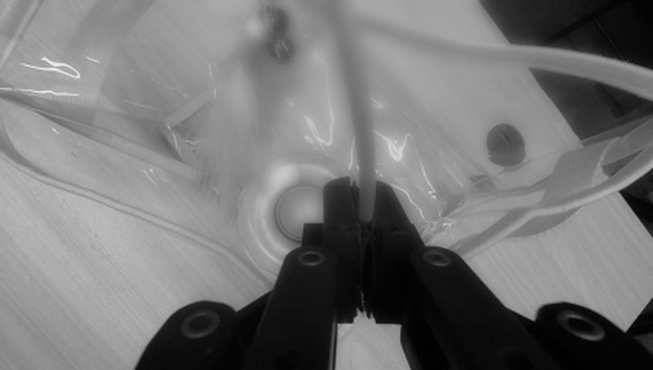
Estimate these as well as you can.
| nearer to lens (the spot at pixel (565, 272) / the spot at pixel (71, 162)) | the spot at pixel (71, 162) |
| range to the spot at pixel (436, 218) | 334 millimeters |
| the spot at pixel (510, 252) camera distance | 352 millimeters |
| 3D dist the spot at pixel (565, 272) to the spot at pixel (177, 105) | 433 millimeters |
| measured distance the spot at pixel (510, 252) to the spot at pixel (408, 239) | 330 millimeters |
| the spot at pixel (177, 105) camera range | 294 millimeters |
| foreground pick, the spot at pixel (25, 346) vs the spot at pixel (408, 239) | the spot at pixel (408, 239) |
